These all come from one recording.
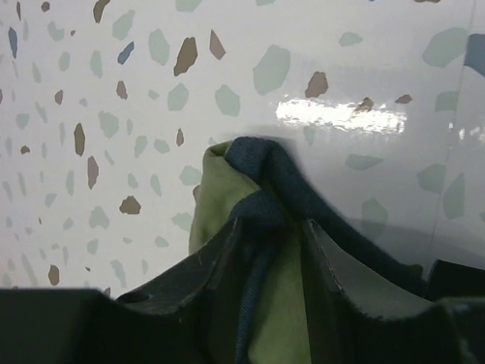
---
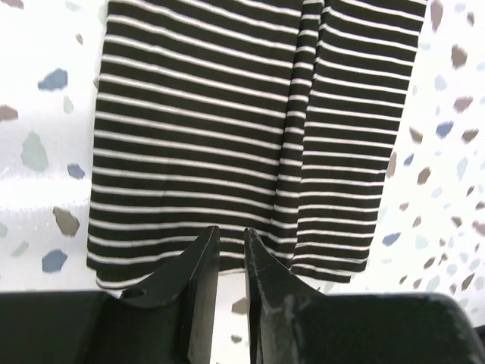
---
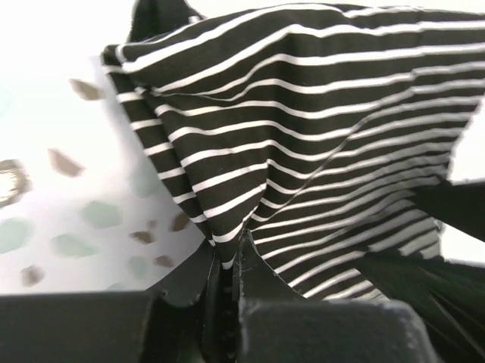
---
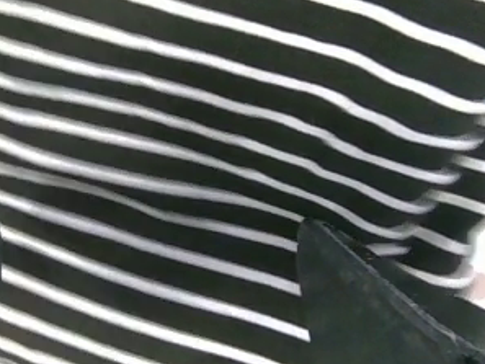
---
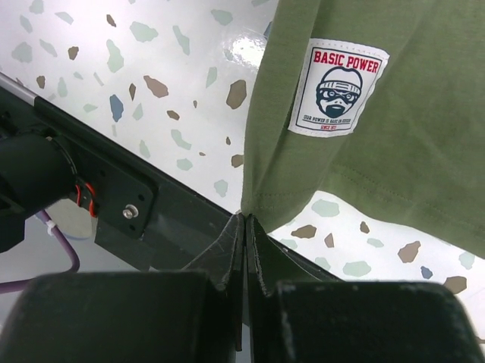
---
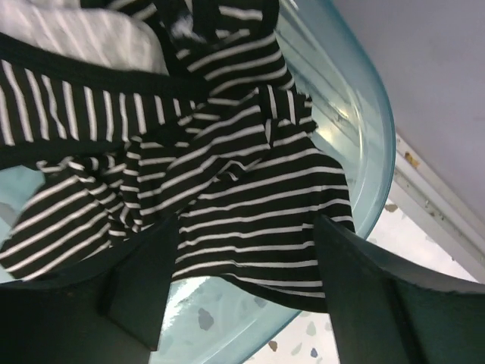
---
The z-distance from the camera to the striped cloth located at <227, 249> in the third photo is 108 mm.
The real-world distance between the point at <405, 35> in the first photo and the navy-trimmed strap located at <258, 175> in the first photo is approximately 74 mm.
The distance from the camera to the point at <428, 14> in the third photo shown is 150 mm.
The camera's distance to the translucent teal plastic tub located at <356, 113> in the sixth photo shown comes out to 145 mm.
